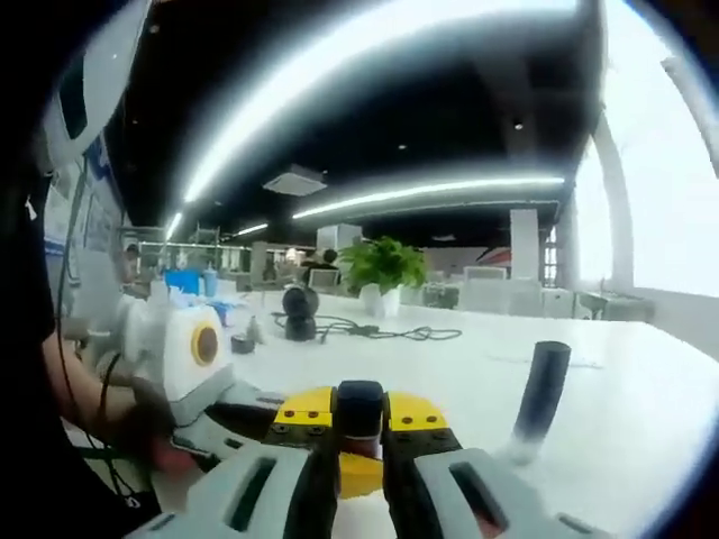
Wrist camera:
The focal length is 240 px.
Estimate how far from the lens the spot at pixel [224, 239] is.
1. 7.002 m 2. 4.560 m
2. 4.560 m
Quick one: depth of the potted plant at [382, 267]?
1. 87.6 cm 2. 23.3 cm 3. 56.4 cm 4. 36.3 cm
1. 87.6 cm
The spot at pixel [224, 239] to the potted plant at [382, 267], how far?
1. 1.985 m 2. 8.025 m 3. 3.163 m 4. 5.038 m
4. 5.038 m
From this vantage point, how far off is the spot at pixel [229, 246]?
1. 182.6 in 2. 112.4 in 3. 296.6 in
1. 182.6 in
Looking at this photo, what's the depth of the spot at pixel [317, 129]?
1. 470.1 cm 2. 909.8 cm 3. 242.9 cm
3. 242.9 cm
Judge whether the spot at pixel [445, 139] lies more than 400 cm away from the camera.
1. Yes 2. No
2. No
